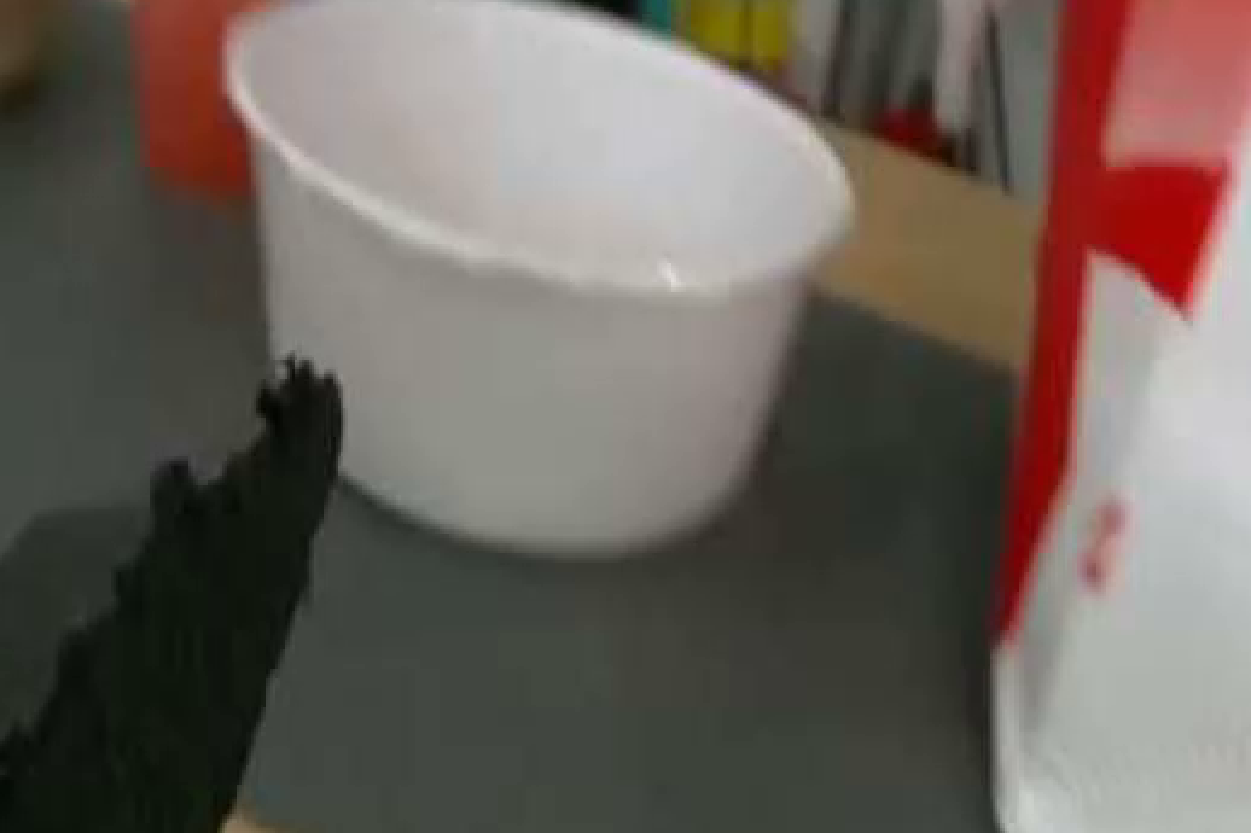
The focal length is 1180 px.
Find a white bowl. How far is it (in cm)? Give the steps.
Position in the image: (501, 288)
Edge pixels: (256, 168), (780, 373)
Size in the image = √((780 − 256)² + (373 − 168)²) = 563 px
Actual size ≈ 18.1 cm
Depth = focal length × actual size ÷ size in the image = 1180 × 18.1 ÷ 563 = 37.9 cm
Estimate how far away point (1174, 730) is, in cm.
32.4
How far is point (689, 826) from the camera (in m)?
0.341
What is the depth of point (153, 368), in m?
0.443
